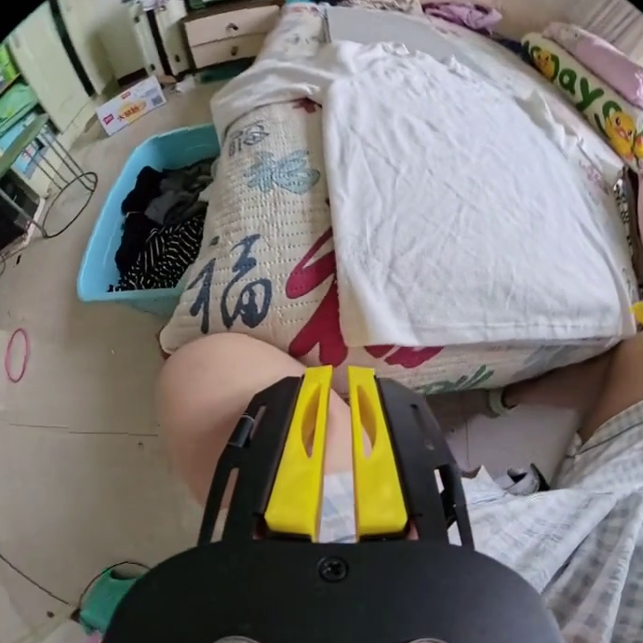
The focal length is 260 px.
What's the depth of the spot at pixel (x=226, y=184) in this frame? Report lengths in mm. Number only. 260
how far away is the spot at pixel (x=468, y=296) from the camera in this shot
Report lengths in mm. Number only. 206
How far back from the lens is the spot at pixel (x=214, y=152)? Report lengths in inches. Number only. 23.3
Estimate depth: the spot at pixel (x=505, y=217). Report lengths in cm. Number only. 23.3
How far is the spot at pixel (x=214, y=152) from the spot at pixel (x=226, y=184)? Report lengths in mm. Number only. 483
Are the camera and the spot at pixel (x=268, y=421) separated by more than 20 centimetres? no
